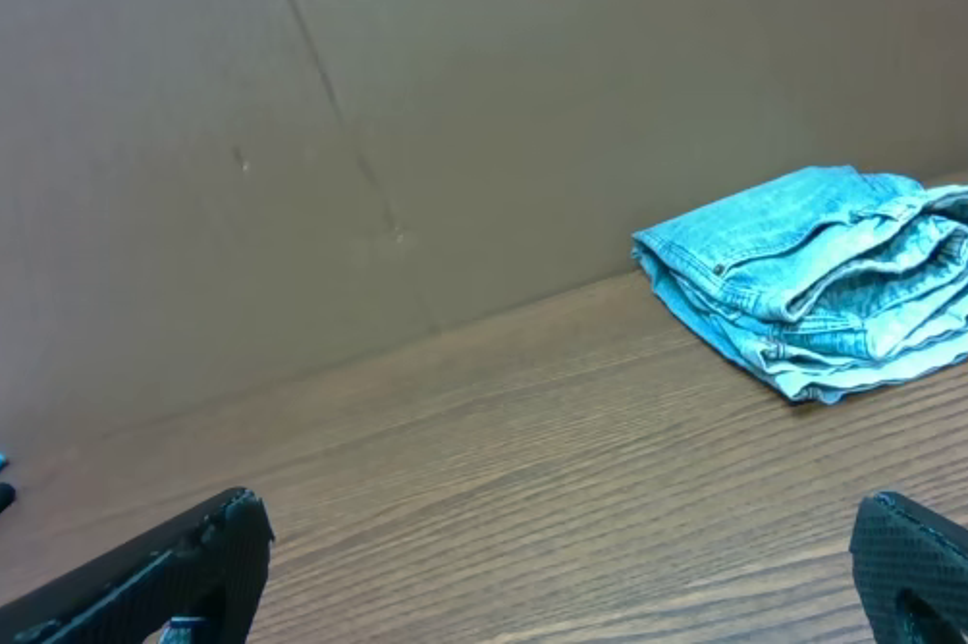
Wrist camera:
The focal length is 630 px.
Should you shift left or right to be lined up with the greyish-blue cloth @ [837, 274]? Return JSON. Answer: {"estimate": "right"}
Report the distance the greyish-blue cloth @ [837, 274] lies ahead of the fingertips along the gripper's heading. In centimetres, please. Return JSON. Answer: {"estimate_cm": 30.3}
